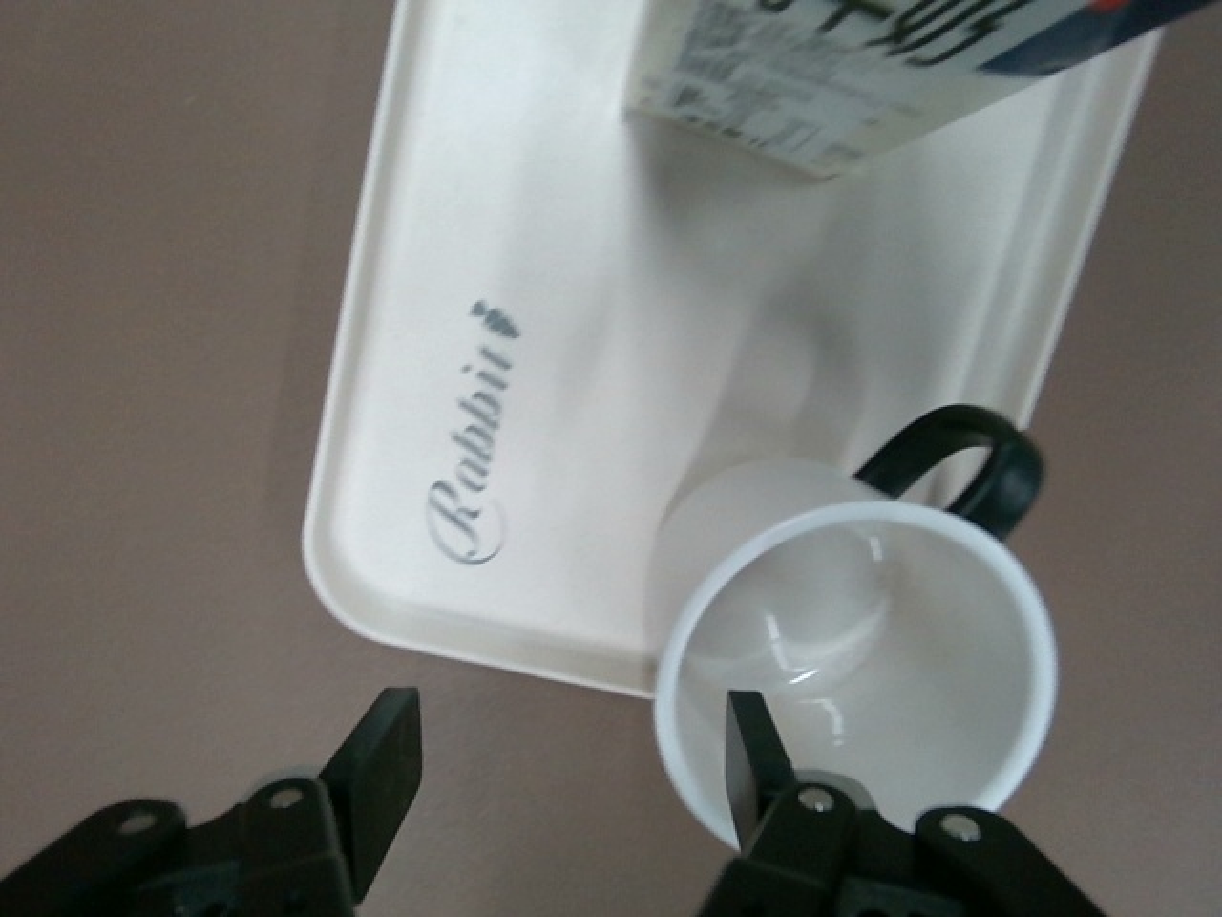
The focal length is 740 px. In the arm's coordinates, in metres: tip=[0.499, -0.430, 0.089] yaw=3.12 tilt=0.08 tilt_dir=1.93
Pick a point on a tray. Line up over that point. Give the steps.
Tray: at (604, 306)
Spot straight below the gripper: (579, 603)
Gap right in the image ≈ 0.010 m
Gap up in the image ≈ 0.100 m
Image right, in the arm's axes = (cos(yaw), sin(yaw)) = (cos(3.12), sin(3.12)) = (-1.000, 0.022)
Image up, in the arm's axes = (-sin(yaw), cos(yaw)) = (-0.022, -1.000)
Move = gap right * image right + gap up * image up = 0.010 * (-1.000, 0.022) + 0.100 * (-0.022, -1.000) = (-0.012, -0.100) m
New position = tip + move = (0.499, -0.430) + (-0.012, -0.100) = (0.487, -0.530) m
Distance to move = sqrt((-0.012)^2 + (-0.100)^2) = 0.101 m
Lined up before moving (within 0.02 m)? 0.101 >= 0.02, so no
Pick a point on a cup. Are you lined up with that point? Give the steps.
Cup: at (884, 621)
Spot straight below the gripper: (579, 603)
Gap right in the image ≈ 0.106 m
Gap up in the image ≈ -0.010 m
Image right, in the arm's axes = (cos(yaw), sin(yaw)) = (cos(3.12), sin(3.12)) = (-1.000, 0.022)
Image up, in the arm's axes = (-sin(yaw), cos(yaw)) = (-0.022, -1.000)
Move = gap right * image right + gap up * image up = 0.106 * (-1.000, 0.022) + (-0.010) * (-0.022, -1.000) = (-0.106, 0.012) m
New position = tip + move = (0.499, -0.430) + (-0.106, 0.012) = (0.393, -0.418) m
Distance to move = sqrt((-0.106)^2 + 0.012^2) = 0.107 m
Lined up (within 0.02 m)? 0.107 >= 0.02, so no
